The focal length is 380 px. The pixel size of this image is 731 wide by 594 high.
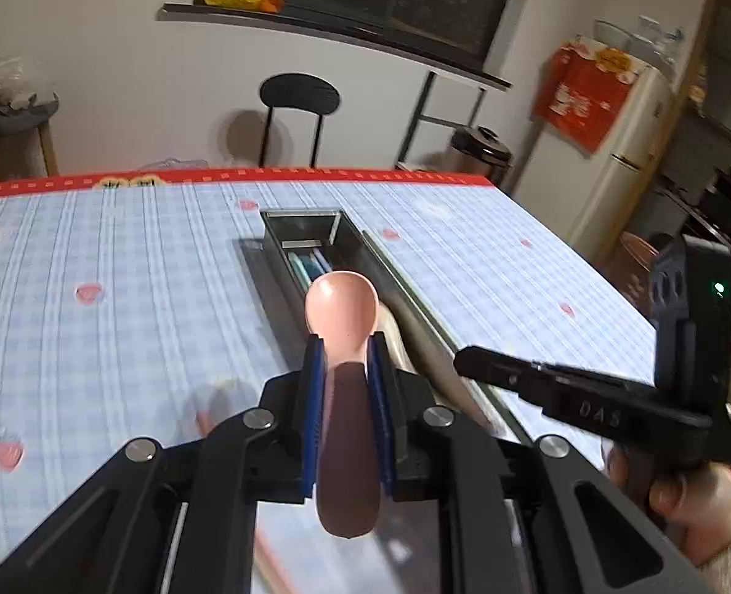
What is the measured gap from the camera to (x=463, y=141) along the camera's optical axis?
135.1cm

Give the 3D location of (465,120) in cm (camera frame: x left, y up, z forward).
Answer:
(-48.2, 81.8, 160.5)

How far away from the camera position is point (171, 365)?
0.249m

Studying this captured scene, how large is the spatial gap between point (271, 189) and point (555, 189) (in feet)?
5.642

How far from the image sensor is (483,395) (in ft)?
0.877

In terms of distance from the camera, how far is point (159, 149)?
1.020 metres

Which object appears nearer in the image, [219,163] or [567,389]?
[567,389]

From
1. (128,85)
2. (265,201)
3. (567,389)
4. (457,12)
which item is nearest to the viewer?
(567,389)

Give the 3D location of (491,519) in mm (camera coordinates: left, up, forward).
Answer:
(-21, -38, 53)

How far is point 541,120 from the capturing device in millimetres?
1777

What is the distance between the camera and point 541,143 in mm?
1742

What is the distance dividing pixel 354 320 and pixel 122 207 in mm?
356

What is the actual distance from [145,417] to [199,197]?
0.948ft

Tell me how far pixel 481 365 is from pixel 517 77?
6.264 feet

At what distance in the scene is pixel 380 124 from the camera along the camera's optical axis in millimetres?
1406

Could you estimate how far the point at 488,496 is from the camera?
0.191ft

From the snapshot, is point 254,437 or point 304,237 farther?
point 304,237

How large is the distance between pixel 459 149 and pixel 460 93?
0.365m

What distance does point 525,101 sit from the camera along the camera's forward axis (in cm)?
171.1

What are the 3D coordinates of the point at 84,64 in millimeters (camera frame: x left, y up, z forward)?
(793, 633, 694)

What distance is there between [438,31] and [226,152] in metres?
1.068

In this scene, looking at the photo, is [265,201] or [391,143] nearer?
[265,201]

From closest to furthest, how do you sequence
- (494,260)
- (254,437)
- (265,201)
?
(254,437) → (265,201) → (494,260)
